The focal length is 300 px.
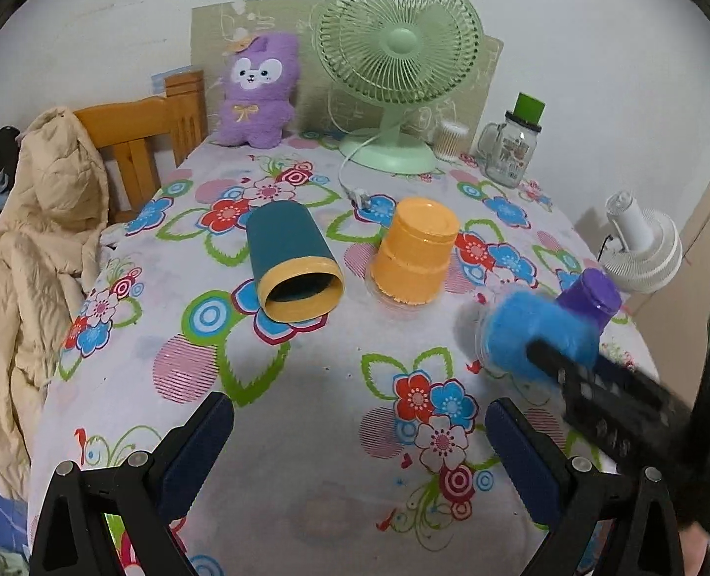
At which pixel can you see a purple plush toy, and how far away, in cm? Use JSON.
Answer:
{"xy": [258, 92], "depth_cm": 40.9}

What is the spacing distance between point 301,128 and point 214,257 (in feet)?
1.319

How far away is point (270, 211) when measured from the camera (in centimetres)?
26.1

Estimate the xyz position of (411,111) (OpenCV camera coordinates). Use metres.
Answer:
(0.114, -0.364, 0.539)

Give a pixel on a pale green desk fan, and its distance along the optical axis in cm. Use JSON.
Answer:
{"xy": [394, 92], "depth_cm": 34.5}

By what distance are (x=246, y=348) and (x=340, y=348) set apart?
0.244 feet

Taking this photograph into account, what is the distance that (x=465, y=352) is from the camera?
0.247m

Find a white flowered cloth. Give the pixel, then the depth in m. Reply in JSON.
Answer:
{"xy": [305, 408], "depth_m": 0.199}

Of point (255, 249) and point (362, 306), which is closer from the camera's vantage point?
point (255, 249)

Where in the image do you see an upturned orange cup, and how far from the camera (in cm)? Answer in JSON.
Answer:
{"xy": [416, 259], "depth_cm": 23.5}

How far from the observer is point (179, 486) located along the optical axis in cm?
6.2

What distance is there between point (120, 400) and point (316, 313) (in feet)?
0.598

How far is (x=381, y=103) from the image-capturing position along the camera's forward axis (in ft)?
1.228

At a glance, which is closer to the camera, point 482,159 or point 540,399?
point 540,399

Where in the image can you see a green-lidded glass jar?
(515, 146)

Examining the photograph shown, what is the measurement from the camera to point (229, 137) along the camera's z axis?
1.508ft

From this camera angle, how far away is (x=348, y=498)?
15.9cm

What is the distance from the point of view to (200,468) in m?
0.076

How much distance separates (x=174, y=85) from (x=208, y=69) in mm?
76

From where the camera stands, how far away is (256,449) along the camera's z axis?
0.173 metres

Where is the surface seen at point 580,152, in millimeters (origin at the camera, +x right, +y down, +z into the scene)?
(587, -368, 574)

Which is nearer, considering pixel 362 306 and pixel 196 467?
pixel 196 467
